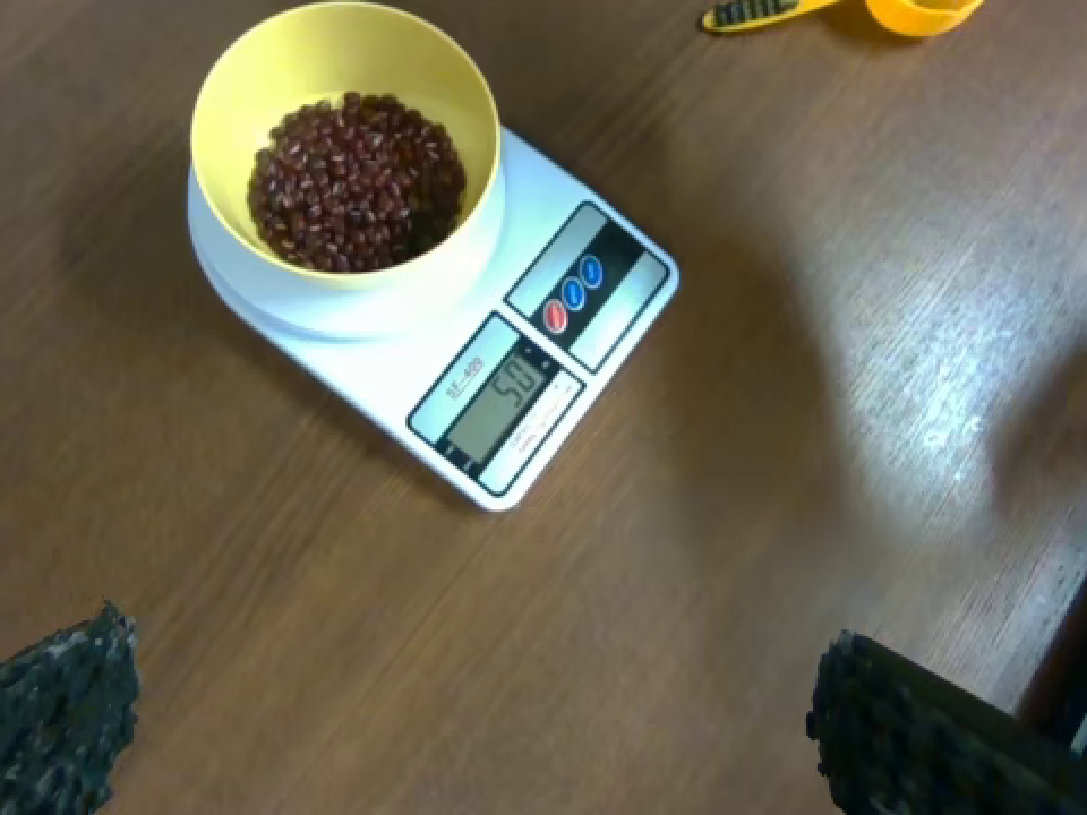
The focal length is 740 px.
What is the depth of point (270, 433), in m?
0.343
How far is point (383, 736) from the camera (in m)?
0.319
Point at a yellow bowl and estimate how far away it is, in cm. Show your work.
Location: (329, 48)
Opposite edges: (191, 144), (499, 144)
Apparent size = 499 − 191 = 308 px
Physical size ≈ 12.0 cm
Distance = focal length × physical size / apparent size = 740 × 12.0 / 308 = 28.8 cm
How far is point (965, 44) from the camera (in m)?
0.423
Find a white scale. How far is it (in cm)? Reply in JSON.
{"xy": [474, 370], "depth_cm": 33.5}
